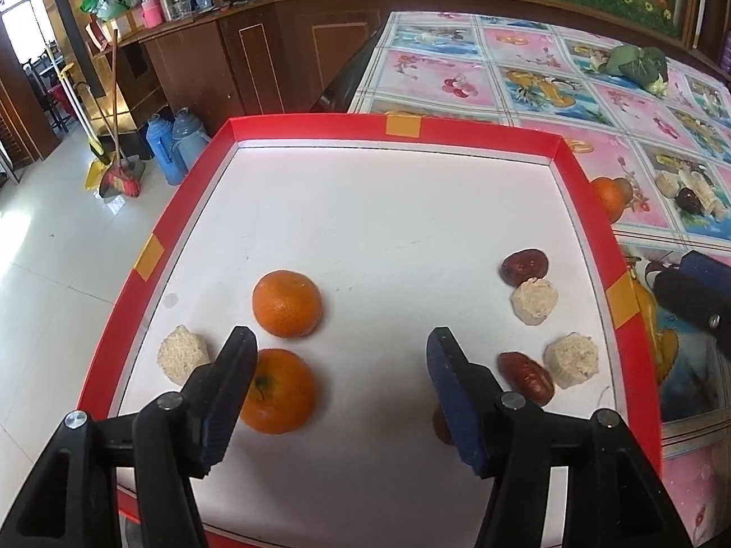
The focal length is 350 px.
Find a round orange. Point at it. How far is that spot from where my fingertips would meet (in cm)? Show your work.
Where the fingertips would meet: at (341, 332), depth ≈ 13.1 cm
Round orange: at (288, 309), depth ≈ 14.0 cm
Ahead = object depth - fingertip depth = 14.0 - 13.1 = 0.9 cm
Right of the fingertips ≈ -2.2 cm
Down from the fingertips ≈ -0.7 cm
Total distance = √(ahead² + right² + down²) = √(0.9² + (-2.2)² + (-0.7)²) = 2.5 cm
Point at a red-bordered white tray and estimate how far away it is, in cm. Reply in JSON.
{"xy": [403, 216], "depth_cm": 20.3}
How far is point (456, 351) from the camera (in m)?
0.099
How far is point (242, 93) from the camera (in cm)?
133.7
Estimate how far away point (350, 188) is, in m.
0.221
